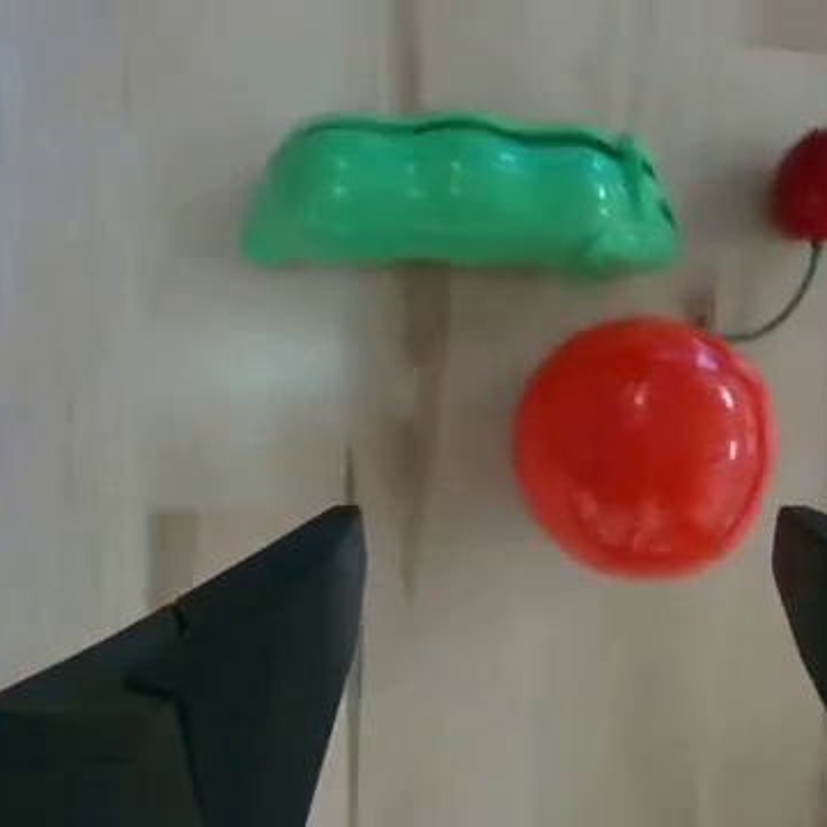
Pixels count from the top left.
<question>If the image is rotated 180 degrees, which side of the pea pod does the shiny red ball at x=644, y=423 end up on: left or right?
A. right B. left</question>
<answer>B.</answer>
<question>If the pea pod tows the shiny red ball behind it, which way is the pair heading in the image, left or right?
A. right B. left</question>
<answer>B.</answer>
